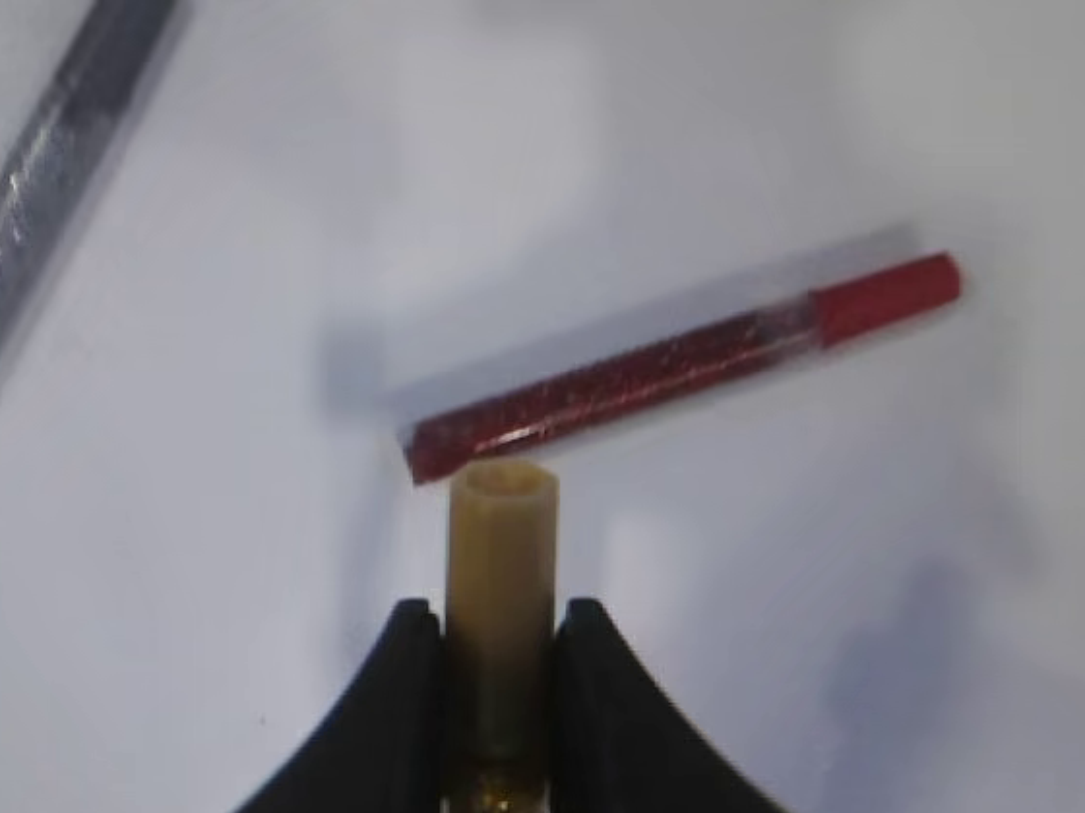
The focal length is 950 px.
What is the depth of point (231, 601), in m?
0.23
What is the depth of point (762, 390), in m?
0.23
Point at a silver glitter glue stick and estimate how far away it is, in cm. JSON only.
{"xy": [57, 153], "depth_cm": 21.2}
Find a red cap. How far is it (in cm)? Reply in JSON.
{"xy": [857, 308], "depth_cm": 21.4}
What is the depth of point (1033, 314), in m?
0.22
